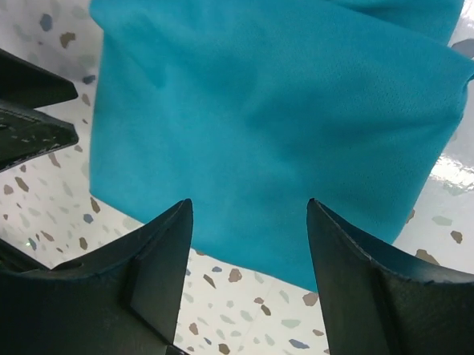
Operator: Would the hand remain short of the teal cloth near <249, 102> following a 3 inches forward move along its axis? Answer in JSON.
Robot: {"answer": false}
